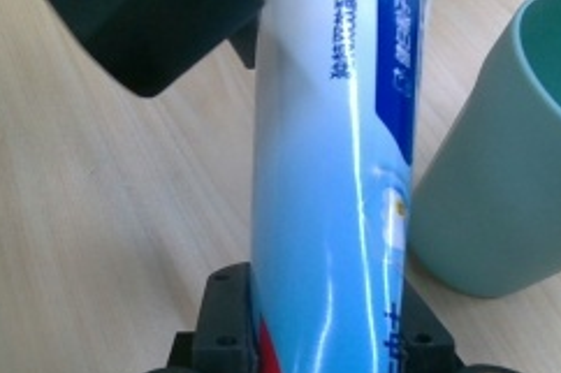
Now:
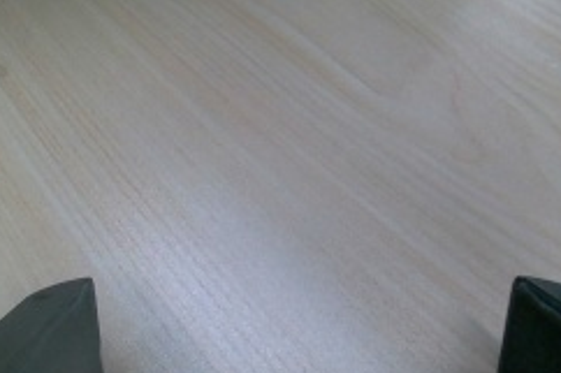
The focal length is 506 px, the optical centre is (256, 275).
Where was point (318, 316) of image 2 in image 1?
out of view
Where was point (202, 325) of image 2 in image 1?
out of view
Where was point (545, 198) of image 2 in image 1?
out of view
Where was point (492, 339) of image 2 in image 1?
out of view
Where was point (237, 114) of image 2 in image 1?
out of view
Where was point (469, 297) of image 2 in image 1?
out of view
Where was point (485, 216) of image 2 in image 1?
out of view
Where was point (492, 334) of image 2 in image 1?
out of view
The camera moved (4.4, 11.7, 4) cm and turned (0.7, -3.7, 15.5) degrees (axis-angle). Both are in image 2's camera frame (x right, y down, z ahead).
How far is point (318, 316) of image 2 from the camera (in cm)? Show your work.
Match in image 1: out of view, so can't triangulate
Estimated depth: about 11.0 cm
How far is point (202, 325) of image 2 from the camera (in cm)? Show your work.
Match in image 1: out of view, so can't triangulate
Estimated depth: about 10.9 cm
